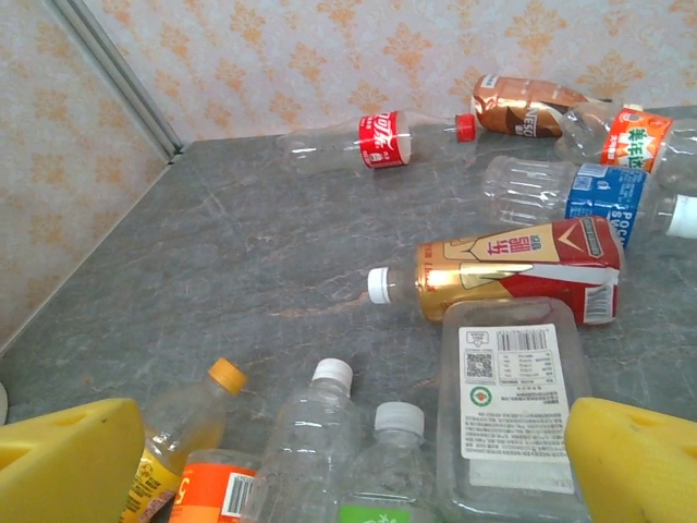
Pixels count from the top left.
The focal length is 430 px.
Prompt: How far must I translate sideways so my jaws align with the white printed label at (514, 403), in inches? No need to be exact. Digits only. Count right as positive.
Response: 4

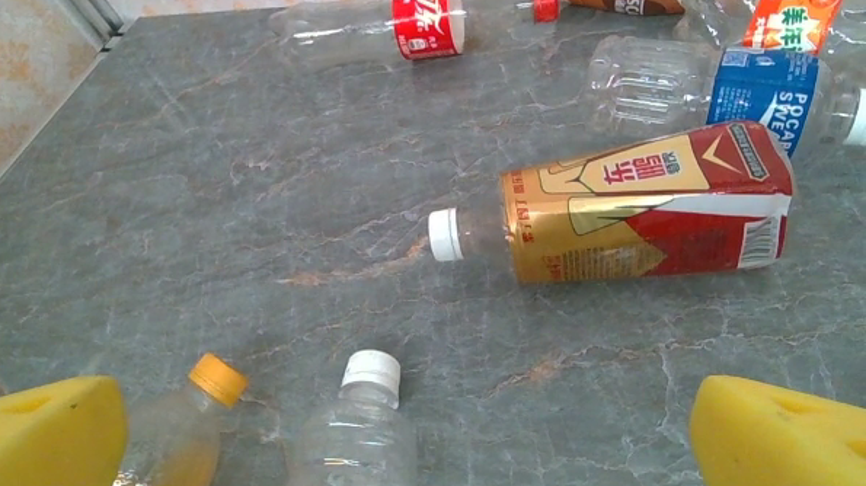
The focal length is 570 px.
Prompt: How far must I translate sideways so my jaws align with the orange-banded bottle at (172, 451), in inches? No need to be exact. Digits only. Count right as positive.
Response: -5

